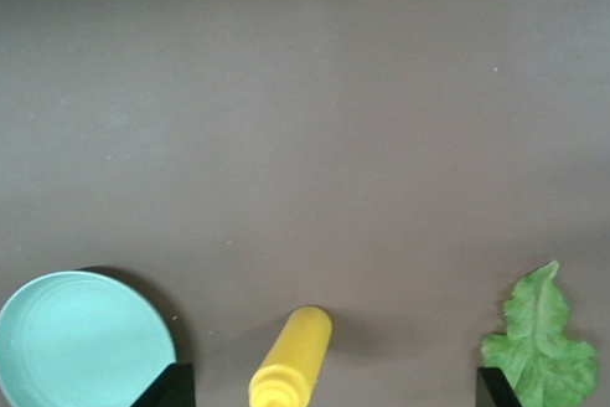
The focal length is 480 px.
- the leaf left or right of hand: Right
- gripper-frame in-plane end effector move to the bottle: 54 millimetres to the left and 98 millimetres down
